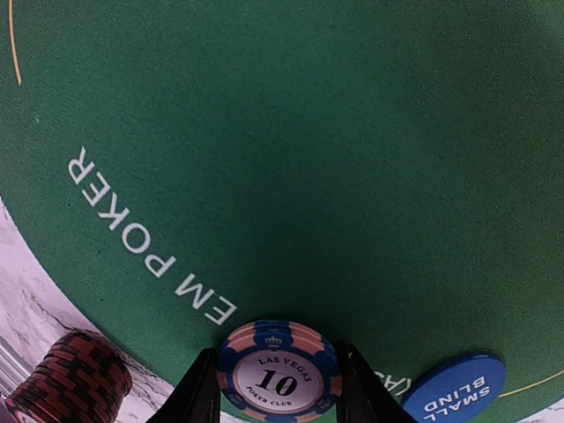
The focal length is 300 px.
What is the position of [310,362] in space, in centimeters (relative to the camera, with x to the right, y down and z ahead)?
(1.0, 4.4, 7.8)

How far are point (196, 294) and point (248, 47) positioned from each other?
0.072 metres

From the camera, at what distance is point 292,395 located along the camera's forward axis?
0.081m

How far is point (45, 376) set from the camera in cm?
7.9

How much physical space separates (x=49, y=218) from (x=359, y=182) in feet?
0.337

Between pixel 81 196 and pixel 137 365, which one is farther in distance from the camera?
pixel 137 365

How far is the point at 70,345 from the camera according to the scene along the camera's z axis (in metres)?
0.096

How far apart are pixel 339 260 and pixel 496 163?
5.4 centimetres

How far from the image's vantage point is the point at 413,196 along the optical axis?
75 mm

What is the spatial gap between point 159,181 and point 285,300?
0.050 meters

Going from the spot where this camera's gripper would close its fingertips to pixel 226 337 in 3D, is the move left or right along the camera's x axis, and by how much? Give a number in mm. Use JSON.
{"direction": "left", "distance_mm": 17}

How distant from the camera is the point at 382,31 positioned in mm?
64

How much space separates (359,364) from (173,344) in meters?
0.064

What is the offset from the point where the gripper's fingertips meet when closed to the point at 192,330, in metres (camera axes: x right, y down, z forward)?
(-0.029, -0.011, 0.000)

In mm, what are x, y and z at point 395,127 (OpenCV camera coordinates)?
(30, -21, 70)

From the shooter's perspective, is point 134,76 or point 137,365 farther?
point 137,365

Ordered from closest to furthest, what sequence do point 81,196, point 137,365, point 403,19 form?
point 403,19
point 81,196
point 137,365

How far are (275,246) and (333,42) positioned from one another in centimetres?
5.5

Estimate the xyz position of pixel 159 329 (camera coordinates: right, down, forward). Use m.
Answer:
(-0.041, 0.042, 0.095)

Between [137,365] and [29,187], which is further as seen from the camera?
[137,365]

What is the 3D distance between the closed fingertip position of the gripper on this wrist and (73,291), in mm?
81

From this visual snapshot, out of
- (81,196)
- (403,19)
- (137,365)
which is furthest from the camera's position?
(137,365)

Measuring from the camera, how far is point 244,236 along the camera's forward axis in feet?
0.270

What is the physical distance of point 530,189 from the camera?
0.071m

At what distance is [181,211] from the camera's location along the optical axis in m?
0.082

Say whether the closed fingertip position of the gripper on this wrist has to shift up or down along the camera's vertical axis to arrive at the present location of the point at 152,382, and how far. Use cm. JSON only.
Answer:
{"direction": "down", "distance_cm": 2.3}

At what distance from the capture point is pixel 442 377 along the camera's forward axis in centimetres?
8.9
